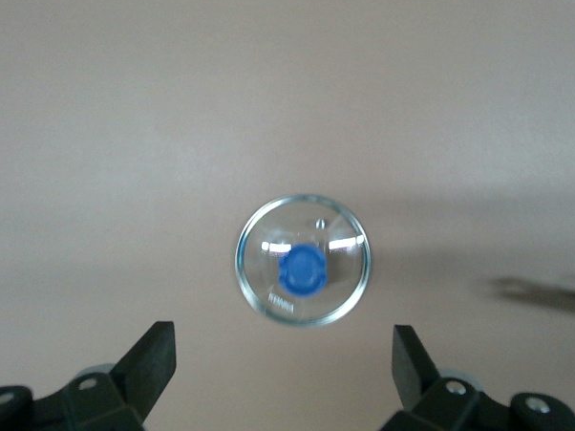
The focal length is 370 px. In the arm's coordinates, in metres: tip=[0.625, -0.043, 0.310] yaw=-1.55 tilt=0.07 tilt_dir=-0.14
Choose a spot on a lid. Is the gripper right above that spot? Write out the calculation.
Lid: at (303, 249)
Spot straight below the gripper: (296, 256)
Offset right in the image ≈ 0.008 m
Offset up in the image ≈ 0.007 m
Image right, in the arm's axes = (cos(yaw), sin(yaw)) = (cos(-1.55), sin(-1.55)) = (0.021, -1.000)
Image up, in the arm's axes = (-sin(yaw), cos(yaw)) = (1.000, 0.021)
Move = offset right · image right + offset up · image up = 0.008 · (0.021, -1.000) + 0.007 · (1.000, 0.021) = (0.007, -0.008) m
Goal = tip + move = (0.625, -0.043) + (0.007, -0.008) = (0.632, -0.051) m
Length of the move = √(0.007² + (-0.008)²) = 0.011 m
Lined up (within 0.02 m)? 0.011 < 0.02, so yes
